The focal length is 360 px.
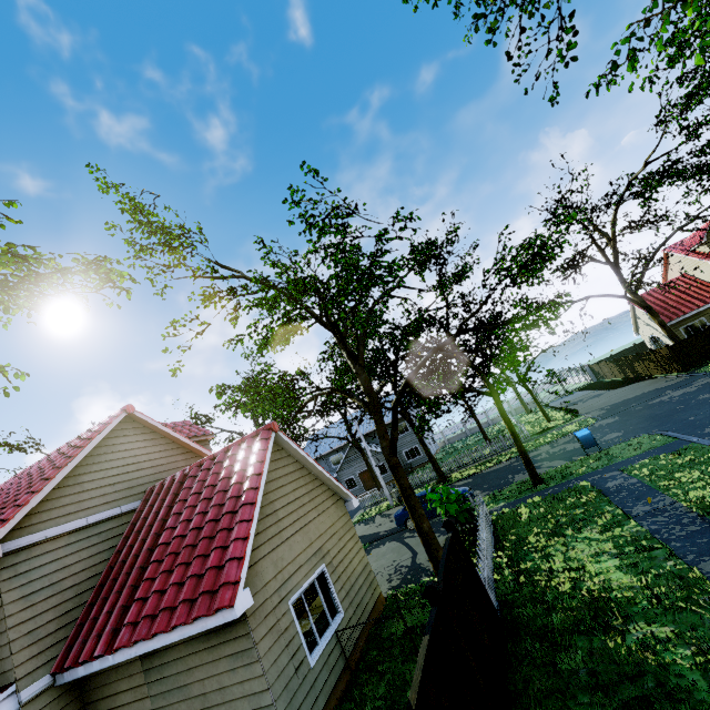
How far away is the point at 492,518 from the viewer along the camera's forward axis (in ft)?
48.5

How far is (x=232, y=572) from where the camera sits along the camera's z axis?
7.04 metres

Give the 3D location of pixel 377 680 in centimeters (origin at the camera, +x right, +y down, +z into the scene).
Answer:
(52, 748, 816)

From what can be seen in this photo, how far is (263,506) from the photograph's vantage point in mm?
9008

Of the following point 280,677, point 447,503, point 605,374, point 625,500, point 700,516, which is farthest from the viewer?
point 605,374

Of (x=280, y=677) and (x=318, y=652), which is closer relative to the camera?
(x=280, y=677)

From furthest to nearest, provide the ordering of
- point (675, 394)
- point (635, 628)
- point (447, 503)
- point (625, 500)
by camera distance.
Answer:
1. point (675, 394)
2. point (447, 503)
3. point (625, 500)
4. point (635, 628)

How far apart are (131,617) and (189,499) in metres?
2.77

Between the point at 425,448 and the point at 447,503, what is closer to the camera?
the point at 447,503

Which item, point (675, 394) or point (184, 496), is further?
point (675, 394)

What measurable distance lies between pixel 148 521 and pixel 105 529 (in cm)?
124

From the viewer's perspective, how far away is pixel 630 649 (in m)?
5.82

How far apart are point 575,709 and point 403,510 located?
48.0 ft

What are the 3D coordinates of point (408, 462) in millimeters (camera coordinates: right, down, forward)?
(6271, 12477, 41375)

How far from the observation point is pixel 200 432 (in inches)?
618

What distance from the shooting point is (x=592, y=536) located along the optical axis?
10.0 metres

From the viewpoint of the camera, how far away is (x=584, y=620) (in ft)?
23.2

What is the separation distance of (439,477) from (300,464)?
19377 mm

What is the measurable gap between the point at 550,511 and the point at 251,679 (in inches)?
434

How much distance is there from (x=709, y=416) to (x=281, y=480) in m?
18.3

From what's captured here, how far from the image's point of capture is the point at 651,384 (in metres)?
27.8

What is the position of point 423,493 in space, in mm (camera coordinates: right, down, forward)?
(3814, 7720, 19844)

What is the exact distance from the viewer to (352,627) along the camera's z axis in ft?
29.0
